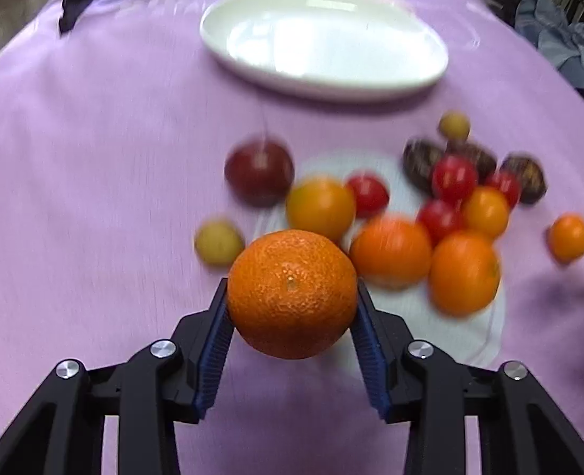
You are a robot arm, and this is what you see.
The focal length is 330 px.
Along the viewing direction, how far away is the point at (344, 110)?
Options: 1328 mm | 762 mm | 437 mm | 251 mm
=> 251 mm
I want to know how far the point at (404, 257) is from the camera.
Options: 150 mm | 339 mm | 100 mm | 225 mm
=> 150 mm
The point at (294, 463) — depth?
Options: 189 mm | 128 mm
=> 128 mm
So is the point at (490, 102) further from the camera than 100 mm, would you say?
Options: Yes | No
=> Yes
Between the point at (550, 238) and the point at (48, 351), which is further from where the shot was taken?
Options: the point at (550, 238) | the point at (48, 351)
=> the point at (550, 238)
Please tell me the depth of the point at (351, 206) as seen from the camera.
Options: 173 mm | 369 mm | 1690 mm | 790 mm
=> 173 mm
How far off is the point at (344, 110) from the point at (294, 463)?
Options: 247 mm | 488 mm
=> 247 mm
